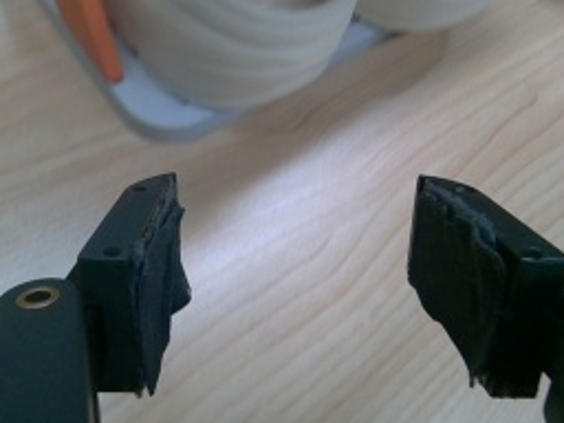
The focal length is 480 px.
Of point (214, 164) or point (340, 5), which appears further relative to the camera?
point (214, 164)

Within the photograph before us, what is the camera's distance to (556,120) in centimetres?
26.8

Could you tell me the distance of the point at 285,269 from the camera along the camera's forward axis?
18.7 cm

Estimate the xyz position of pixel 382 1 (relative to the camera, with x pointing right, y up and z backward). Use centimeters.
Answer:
(4.6, 9.7, -22.2)

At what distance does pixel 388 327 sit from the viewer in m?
0.191

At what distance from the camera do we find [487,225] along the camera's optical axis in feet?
0.273

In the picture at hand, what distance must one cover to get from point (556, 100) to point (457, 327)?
235 millimetres

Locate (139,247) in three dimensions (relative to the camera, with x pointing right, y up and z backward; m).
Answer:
(-0.023, -0.006, -0.074)

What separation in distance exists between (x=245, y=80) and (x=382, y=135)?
0.083 m

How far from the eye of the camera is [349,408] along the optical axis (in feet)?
0.570

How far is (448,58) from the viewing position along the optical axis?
263 millimetres

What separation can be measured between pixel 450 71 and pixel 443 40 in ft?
0.071

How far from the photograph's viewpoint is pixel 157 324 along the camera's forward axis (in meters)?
0.084

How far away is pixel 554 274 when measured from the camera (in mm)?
73

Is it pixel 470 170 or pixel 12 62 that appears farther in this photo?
pixel 470 170

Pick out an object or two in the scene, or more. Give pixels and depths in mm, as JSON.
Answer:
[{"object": "grey two-tier shoe rack", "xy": [168, 115], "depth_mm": 186}]

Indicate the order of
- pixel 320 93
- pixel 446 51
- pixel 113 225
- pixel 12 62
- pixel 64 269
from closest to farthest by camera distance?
pixel 113 225 < pixel 64 269 < pixel 12 62 < pixel 320 93 < pixel 446 51

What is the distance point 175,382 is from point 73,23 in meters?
0.140
